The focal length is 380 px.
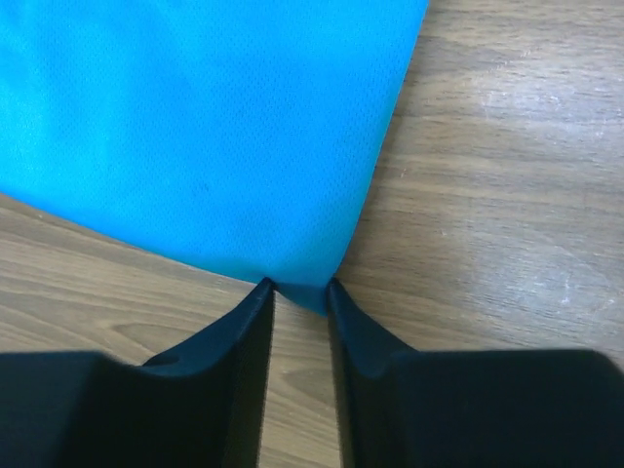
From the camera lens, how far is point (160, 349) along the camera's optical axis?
18.5cm

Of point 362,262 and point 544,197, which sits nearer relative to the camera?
point 544,197

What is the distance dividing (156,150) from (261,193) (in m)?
0.042

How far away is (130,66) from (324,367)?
136mm

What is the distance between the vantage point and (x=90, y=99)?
0.448 ft

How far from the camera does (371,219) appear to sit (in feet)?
0.461

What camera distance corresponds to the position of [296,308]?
15.9 cm

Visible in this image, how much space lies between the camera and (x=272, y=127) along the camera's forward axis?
0.124 m

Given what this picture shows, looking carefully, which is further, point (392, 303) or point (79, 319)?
point (79, 319)

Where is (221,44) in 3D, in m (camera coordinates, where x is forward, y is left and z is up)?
(0.122, 0.030, 0.061)

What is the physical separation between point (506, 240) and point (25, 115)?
18.2cm

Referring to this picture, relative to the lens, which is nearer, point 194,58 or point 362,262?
point 194,58

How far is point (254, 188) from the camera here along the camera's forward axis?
13.0 cm

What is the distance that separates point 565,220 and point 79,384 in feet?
0.453

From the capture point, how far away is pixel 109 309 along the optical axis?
0.186 m

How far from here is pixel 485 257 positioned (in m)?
0.134

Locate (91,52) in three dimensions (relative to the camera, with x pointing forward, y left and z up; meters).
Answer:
(0.133, 0.078, 0.065)

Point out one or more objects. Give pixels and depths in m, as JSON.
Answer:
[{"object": "cloth", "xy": [205, 127], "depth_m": 0.129}]
